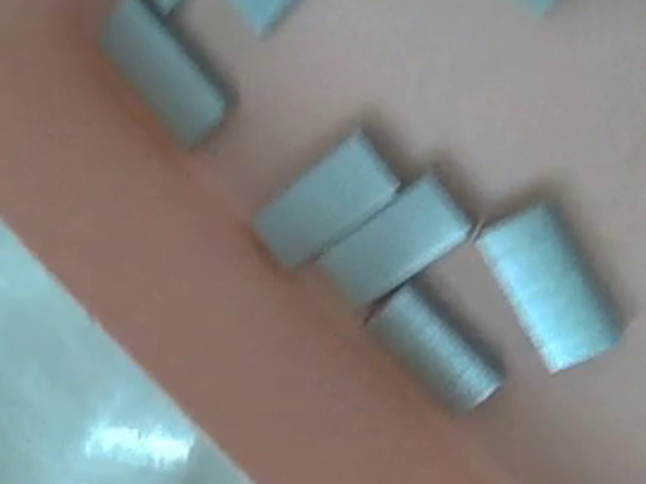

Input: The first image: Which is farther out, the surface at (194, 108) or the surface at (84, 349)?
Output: The surface at (84, 349).
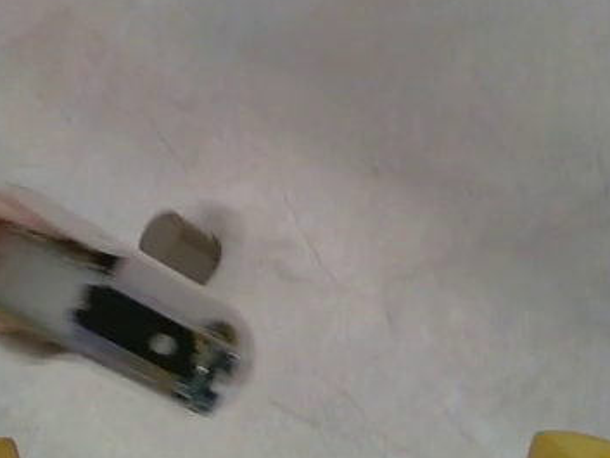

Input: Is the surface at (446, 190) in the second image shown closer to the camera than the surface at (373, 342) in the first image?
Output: No.
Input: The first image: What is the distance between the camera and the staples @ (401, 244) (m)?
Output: 0.17 meters.
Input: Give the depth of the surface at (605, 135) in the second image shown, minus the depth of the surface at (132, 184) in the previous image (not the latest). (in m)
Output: 0.07 meters.
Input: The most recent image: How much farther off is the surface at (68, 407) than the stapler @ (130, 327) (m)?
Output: 0.19 meters.
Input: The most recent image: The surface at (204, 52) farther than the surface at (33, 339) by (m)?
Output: 0.25 meters.
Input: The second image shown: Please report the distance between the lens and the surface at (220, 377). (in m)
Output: 0.14 meters.
